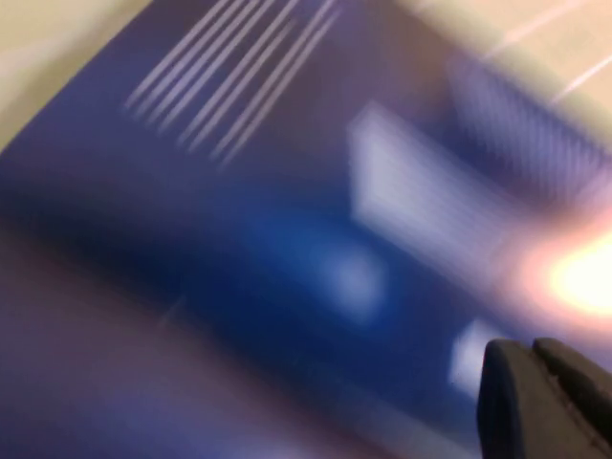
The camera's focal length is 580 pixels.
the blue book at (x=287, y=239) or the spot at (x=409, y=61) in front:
the blue book at (x=287, y=239)
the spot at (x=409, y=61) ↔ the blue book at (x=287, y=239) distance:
125 millimeters
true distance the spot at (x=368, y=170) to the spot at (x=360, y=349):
84 millimeters
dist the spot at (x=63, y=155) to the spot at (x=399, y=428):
176 millimeters
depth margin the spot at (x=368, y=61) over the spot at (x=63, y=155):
65 millimeters
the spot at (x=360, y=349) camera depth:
247 millimeters
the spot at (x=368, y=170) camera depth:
273 millimeters
